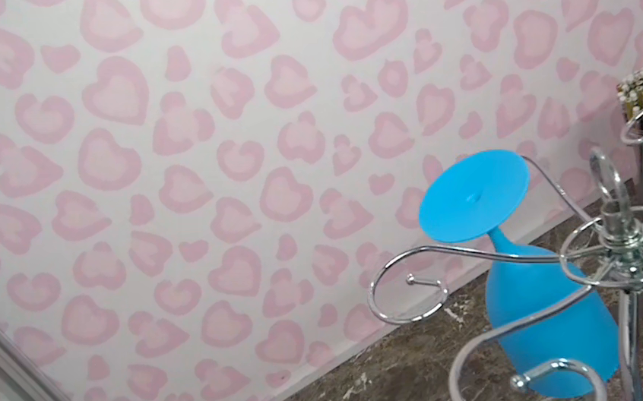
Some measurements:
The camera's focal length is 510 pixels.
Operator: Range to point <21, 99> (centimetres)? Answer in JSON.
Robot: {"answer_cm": 57.5}
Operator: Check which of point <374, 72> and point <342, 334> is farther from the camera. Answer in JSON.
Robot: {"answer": "point <342, 334>"}
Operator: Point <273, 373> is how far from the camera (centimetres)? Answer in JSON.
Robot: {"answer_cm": 76.7}
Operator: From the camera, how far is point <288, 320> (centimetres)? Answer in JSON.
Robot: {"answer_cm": 74.3}
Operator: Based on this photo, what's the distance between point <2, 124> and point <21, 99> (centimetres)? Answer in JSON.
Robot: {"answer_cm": 3.5}
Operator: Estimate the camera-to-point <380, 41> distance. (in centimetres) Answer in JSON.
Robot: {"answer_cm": 64.5}
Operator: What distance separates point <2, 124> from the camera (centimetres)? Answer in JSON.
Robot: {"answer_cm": 57.8}
